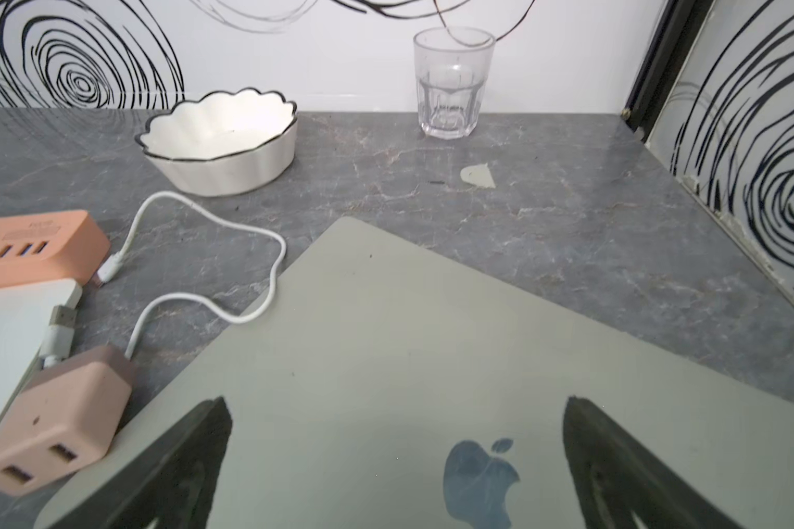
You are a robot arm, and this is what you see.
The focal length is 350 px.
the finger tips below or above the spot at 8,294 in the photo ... Below.
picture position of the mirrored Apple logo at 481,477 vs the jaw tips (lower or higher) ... Lower.
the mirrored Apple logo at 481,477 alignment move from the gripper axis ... Right by 4 cm, down by 7 cm.
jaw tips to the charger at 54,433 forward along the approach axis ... 3 cm.
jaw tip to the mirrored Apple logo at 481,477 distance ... 8 cm.
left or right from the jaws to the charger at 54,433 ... Left.
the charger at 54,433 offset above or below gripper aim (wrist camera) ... Down by 5 cm.
